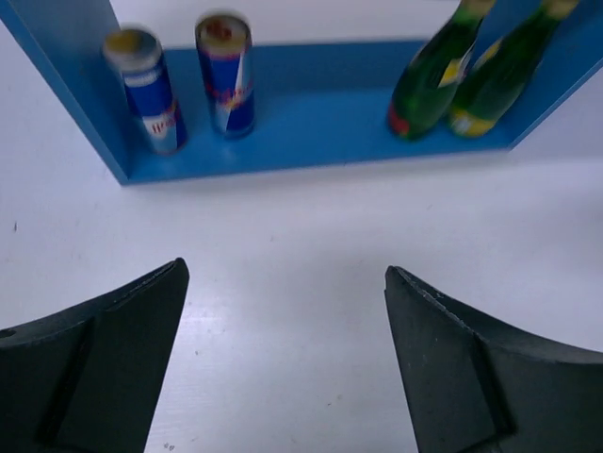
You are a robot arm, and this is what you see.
(1) Is the gripper to the left of the green bottle located at (428,84) in the image?
Solution: Yep
(2) how far is the hand from the can located at (135,52) at the finger tips
Answer in centimetres. Tell me briefly.
Solution: Roughly 27.0 cm.
(3) How far in front of the end effector tip, along its axis, is the green bottle located at (428,84)? Answer in centimetres. Tell me briefly.
Solution: That'd be 28.5 cm.
